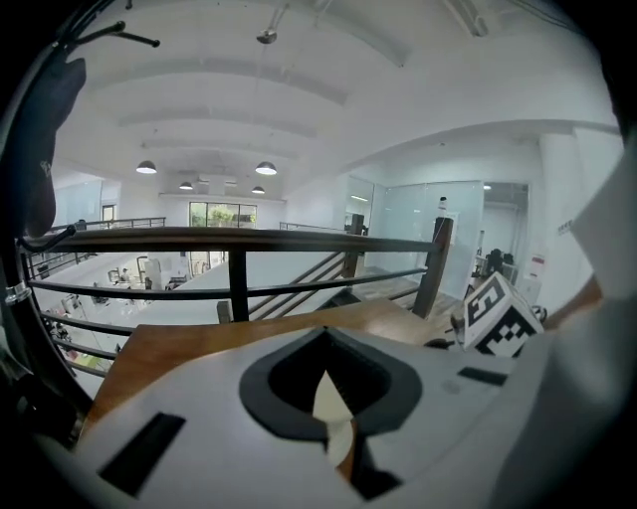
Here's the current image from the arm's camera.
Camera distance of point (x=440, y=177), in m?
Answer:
2.49 m.
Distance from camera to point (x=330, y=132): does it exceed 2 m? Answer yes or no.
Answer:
yes
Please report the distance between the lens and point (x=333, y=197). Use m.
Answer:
Approximately 3.15 m.
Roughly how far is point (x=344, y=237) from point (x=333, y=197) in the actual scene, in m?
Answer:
About 2.77 m.
